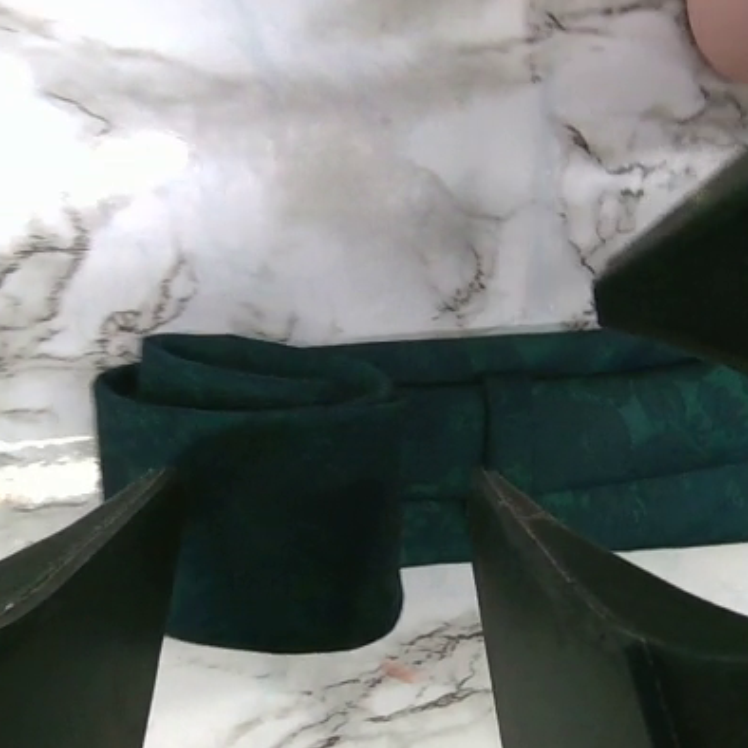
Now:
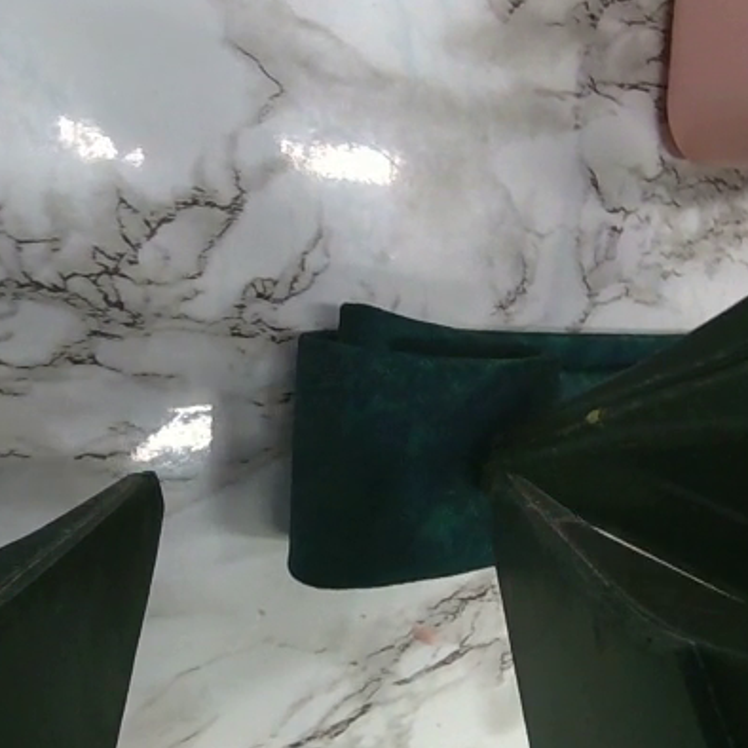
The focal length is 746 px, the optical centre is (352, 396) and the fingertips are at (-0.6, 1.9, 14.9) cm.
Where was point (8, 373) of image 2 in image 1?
out of view
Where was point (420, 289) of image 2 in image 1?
[324, 302]
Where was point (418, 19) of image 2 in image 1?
[267, 12]
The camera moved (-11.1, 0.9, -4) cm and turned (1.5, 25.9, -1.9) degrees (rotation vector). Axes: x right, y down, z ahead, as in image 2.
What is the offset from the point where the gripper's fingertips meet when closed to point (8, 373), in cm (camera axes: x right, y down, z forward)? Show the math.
Same point in image 1: out of view, so can't triangulate
Depth by eye: about 15.4 cm
Right of the camera = (x - centre x) * depth / focal length = (8 - 352) * 15.4 / 746 = -7.1 cm
Down from the camera = (y - centre y) * depth / focal length = (373 - 396) * 15.4 / 746 = -0.5 cm
From the fingertips = (right, down, depth) - fingertips = (-7.1, -0.5, 15.4) - (-0.6, 1.9, 14.9) = (-6.5, -2.4, 0.5) cm
If I closed now, would that point be between the fingertips? no
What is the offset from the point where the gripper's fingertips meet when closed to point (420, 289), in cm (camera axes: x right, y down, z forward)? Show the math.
Same point in image 1: (324, 302)
Lens distortion: small
Corrected for the turn = (324, 302) rotated by (-1.5, -25.9, 1.9) degrees = (-41, 304)
Shift in x = -41 - 420 = -461 px
Pixels from centre = -41 - 352 = -393 px
Depth = (focal length * move right - pixels from centre * move ahead) / shift = (746 * (-11.1) - (-393) * (-4)) / (-461) = (-8280.6 - 1572) / (-461) = -9852.6 / (-461) = 21.4 cm
Right of the camera = (x - centre x) * depth / focal length = (420 - 352) * 21.4 / 746 = 2.0 cm
Down from the camera = (y - centre y) * depth / focal length = (289 - 396) * 21.4 / 746 = -3.1 cm
From the fingertips = (right, down, depth) - fingertips = (2.0, -3.1, 21.4) - (-0.6, 1.9, 14.9) = (2.6, -5.0, 6.5) cm
If I closed now, would that point be between the fingertips? no
